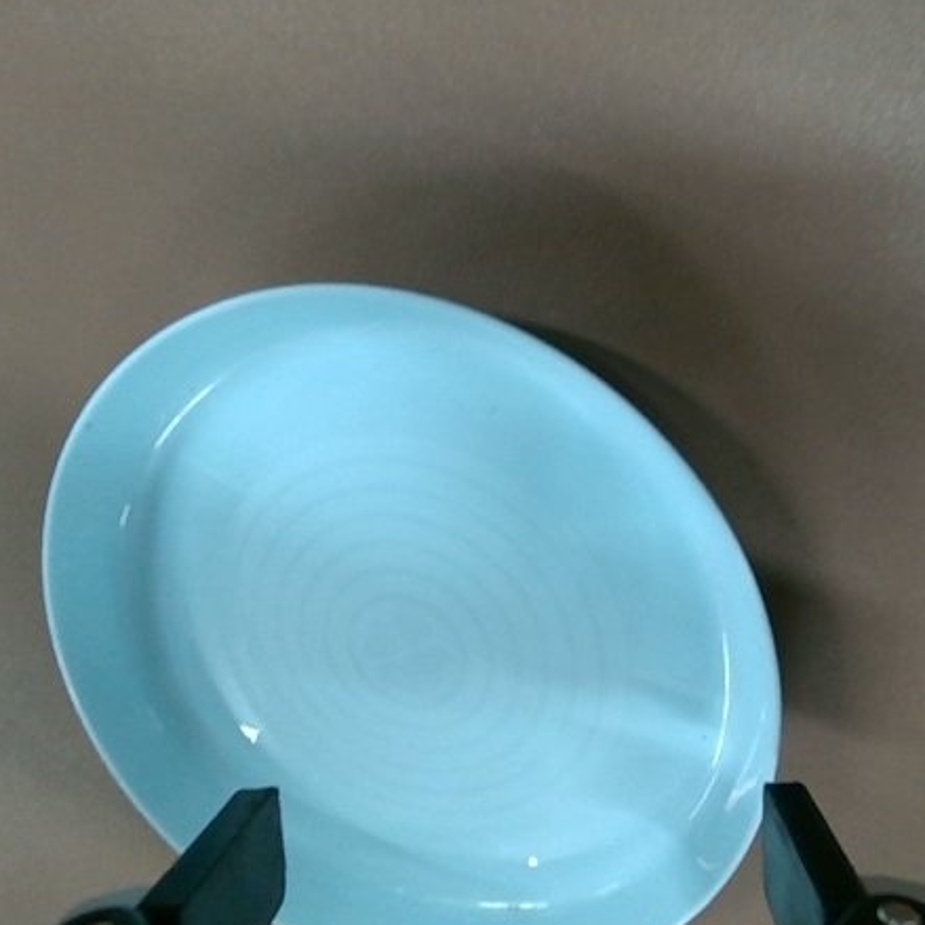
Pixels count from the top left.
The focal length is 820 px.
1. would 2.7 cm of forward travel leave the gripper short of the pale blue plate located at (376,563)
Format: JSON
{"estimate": true}
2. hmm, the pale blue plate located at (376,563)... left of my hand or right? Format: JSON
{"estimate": "left"}
